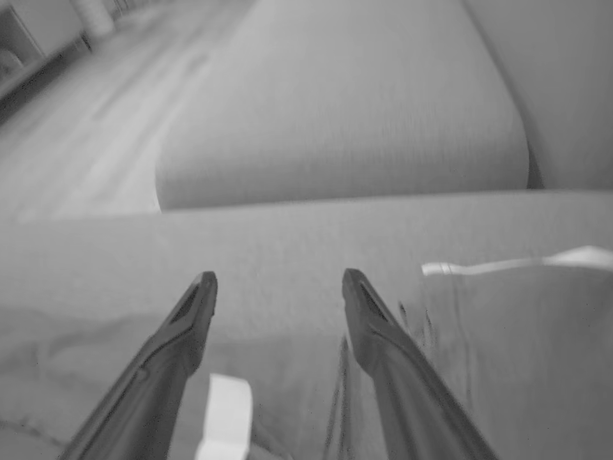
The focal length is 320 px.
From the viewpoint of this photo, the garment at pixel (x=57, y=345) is 21.2 centimeters away.
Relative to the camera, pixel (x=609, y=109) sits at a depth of 35.6 centimeters.
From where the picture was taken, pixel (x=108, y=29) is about 257.4 centimeters away.
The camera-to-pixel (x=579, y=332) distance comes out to 17.2 centimeters.
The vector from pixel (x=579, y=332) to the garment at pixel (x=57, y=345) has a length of 33.7 centimeters.
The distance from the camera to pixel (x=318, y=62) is 54.7 centimeters.
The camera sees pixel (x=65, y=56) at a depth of 248.1 centimeters.
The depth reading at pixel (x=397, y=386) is 6.8 centimeters.
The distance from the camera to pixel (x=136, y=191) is 103.6 centimeters.
